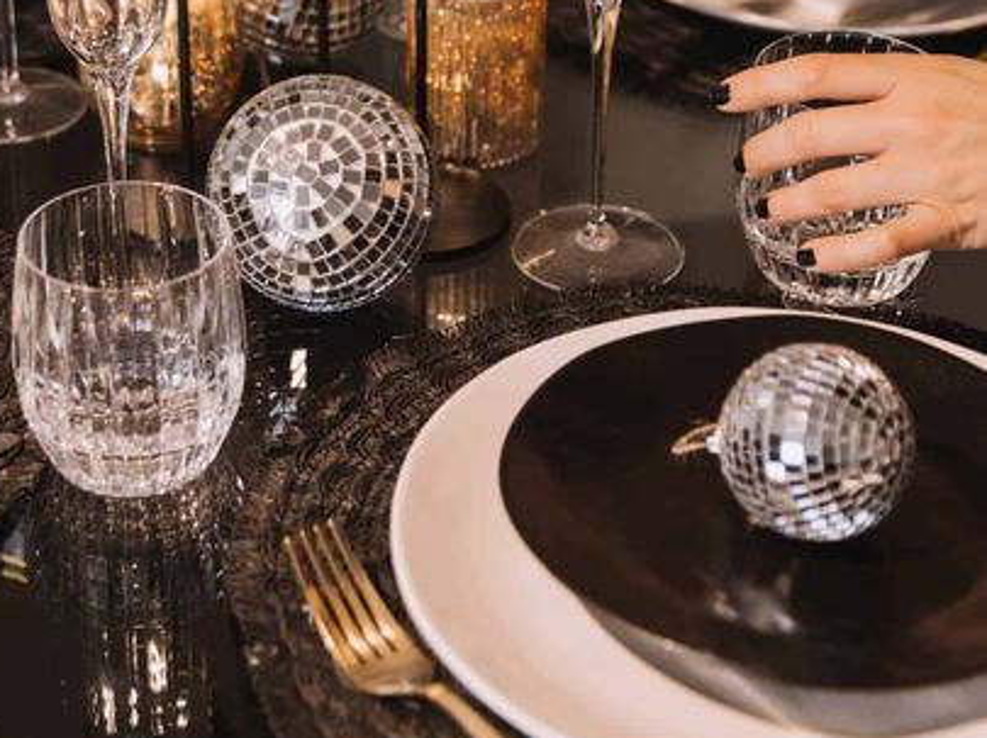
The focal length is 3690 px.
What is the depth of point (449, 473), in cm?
134.6
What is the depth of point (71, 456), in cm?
136.6
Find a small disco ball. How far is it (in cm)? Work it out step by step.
Position in the image: (322, 191)
Endpoints: (303, 76), (344, 308)
Apparent size = sqrt((344 - 303)^2 + (308 - 76)^2) = 236 px
Real size: about 9.4 cm
Distance from the camera = focal length * real size / apparent size = 3690 * 9.4 / 236 = 147.0 cm
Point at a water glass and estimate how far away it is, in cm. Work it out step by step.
Position in the image: (127, 334)
Endpoints: (123, 183), (135, 495)
Apparent size = sqrt((135 - 123)^2 + (495 - 183)^2) = 312 px
Real size: about 11.5 cm
Distance from the camera = focal length * real size / apparent size = 3690 * 11.5 / 312 = 136.0 cm
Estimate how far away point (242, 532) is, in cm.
135.7
